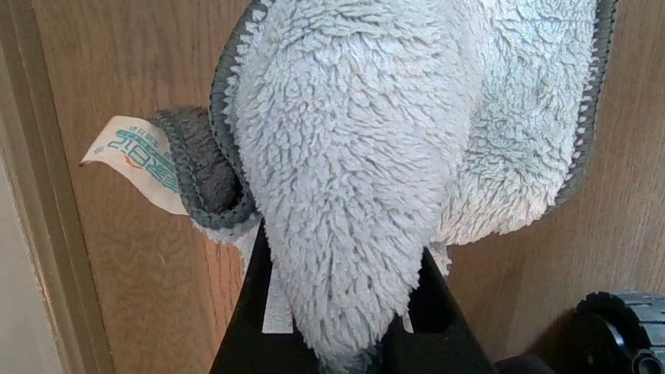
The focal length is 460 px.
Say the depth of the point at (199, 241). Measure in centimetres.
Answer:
approx. 49.8 centimetres
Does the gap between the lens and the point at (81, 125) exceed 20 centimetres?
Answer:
yes
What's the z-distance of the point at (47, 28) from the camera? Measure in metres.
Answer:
approx. 0.409 metres
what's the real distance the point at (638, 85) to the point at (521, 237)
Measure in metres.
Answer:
approx. 0.182 metres
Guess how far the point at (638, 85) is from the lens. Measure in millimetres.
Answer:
approx. 469 millimetres
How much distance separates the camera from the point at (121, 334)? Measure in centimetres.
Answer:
approx. 53.4 centimetres
